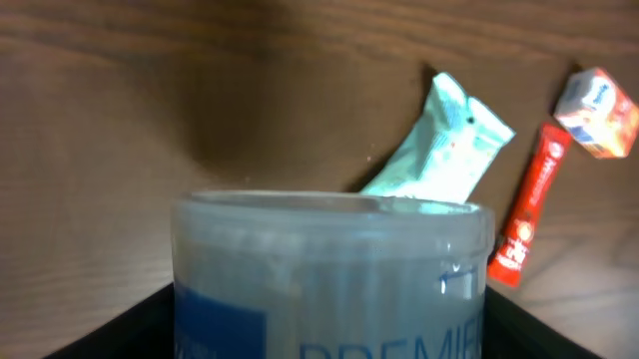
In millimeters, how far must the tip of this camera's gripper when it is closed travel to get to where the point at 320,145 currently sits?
162

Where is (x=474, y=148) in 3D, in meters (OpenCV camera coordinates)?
(0.119, -0.025, 0.251)

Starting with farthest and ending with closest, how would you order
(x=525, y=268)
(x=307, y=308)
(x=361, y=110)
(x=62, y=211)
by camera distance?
(x=525, y=268) > (x=361, y=110) > (x=62, y=211) > (x=307, y=308)

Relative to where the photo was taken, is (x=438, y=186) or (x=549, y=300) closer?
(x=438, y=186)

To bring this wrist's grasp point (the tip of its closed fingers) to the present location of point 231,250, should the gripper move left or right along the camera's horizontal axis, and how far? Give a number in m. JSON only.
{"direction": "left", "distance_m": 0.017}

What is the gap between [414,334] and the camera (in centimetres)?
6.4

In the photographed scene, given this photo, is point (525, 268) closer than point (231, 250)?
No

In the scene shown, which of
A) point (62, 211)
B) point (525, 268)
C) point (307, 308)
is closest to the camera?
point (307, 308)

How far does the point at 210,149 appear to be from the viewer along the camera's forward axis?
0.22 metres

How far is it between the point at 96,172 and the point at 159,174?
0.04 m

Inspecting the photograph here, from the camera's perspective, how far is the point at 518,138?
300 millimetres

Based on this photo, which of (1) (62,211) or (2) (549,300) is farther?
(2) (549,300)

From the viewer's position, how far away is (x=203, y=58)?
219 millimetres

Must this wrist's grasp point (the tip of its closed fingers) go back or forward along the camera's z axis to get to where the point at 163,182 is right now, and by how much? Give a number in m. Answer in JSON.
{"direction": "forward", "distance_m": 0.120}

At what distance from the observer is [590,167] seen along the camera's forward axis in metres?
0.33

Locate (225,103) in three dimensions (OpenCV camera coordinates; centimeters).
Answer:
(-6.7, -5.3, 22.4)

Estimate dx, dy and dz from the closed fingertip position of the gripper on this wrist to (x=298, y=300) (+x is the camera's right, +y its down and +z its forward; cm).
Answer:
(-0.3, -1.1, -3.5)

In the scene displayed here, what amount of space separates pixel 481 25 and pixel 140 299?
346mm

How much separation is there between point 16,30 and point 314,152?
19.4 cm

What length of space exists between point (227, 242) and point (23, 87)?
213 millimetres

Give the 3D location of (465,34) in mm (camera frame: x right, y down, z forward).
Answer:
(125, -126, 279)

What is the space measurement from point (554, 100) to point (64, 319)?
17.15 inches

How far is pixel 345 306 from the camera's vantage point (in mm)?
61

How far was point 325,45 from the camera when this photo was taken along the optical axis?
243 mm

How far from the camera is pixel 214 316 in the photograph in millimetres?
65

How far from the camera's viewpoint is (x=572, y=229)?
32.5 centimetres
